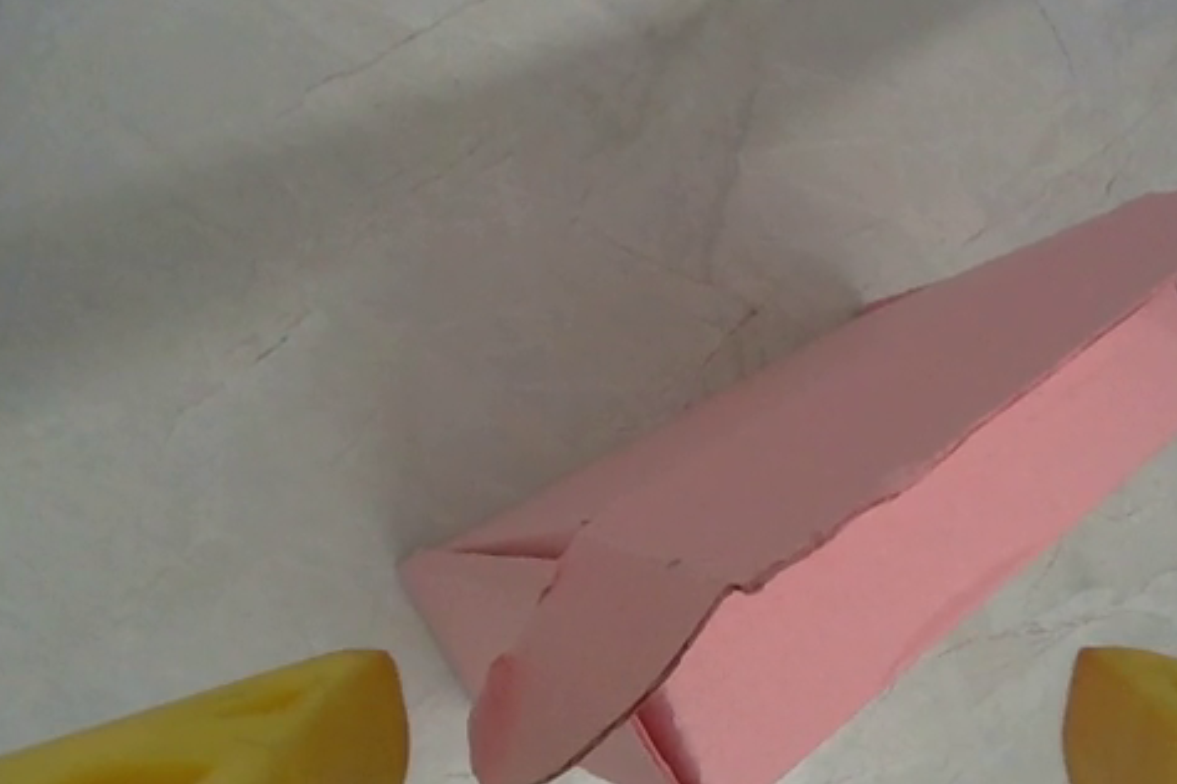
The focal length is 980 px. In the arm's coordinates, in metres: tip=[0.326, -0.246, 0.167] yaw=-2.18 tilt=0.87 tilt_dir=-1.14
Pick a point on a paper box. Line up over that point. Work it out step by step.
Paper box: pixel (666, 628)
Spot straight below the gripper: (392, 648)
Error right in the picture ≈ 0.000 m
Error up in the picture ≈ 0.006 m
Picture right, in the arm's axes = (cos(yaw), sin(yaw)) = (cos(-2.18), sin(-2.18)) = (-0.572, -0.820)
Picture up, in the arm's axes = (-sin(yaw), cos(yaw)) = (0.820, -0.572)
Move = error right × picture right + error up × picture up = 0.000 × (-0.572, -0.820) + 0.006 × (0.820, -0.572) = (0.005, -0.003) m
Goal = tip + move = (0.326, -0.246) + (0.005, -0.003) = (0.331, -0.249) m
Length of the move = √(0.005² + (-0.003)²) = 0.006 m
Already lined up (within 0.02 m)? 0.006 < 0.02, so yes
